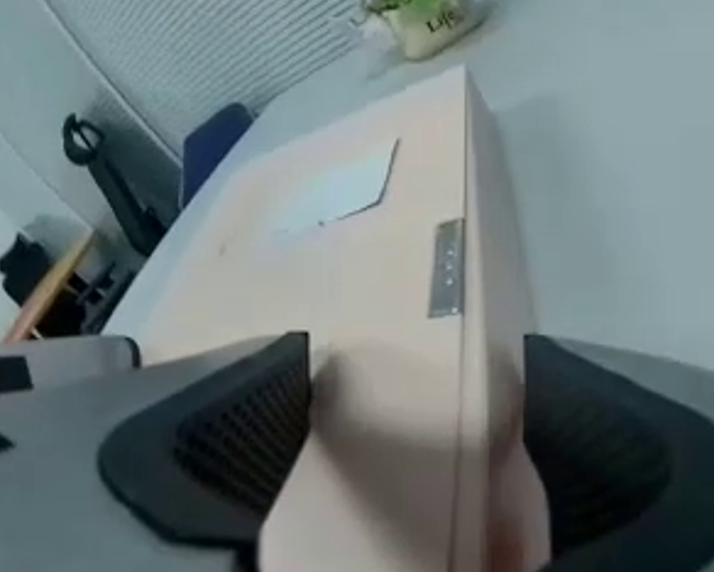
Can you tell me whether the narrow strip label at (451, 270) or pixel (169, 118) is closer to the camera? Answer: The narrow strip label at (451, 270), it seems.
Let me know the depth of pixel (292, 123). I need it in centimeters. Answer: Maybe 59 centimeters.
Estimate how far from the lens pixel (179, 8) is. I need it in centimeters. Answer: Depth: 74 centimeters.
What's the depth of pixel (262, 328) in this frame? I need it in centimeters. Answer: I'd say 15 centimeters.
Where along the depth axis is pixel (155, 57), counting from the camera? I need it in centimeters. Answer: Maybe 89 centimeters.
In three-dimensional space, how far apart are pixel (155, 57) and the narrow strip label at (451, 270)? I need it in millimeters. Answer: I'd say 1182 millimeters.
